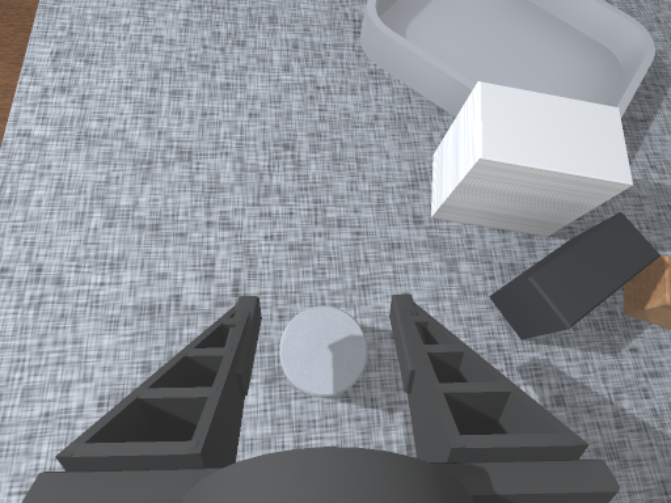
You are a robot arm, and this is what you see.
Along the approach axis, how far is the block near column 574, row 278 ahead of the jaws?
The block near column 574, row 278 is 3.5 cm ahead.
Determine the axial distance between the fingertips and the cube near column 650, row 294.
4.9 cm in the pointing direction.
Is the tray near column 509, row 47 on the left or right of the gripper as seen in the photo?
Right for the tray.
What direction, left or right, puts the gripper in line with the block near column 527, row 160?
I'm going with right.
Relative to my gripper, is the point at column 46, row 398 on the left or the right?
Left, as far as I can tell.
